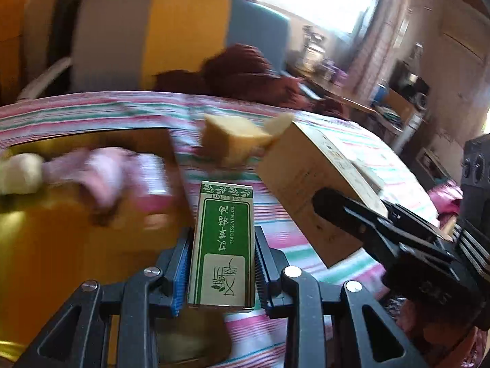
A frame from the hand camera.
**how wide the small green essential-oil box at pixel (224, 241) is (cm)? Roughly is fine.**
3

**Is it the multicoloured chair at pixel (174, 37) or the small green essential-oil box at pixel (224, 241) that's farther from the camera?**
multicoloured chair

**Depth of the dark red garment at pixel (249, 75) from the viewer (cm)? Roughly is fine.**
49

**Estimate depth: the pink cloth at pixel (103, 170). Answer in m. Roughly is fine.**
0.19

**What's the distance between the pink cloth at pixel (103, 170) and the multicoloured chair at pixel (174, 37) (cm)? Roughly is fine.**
85

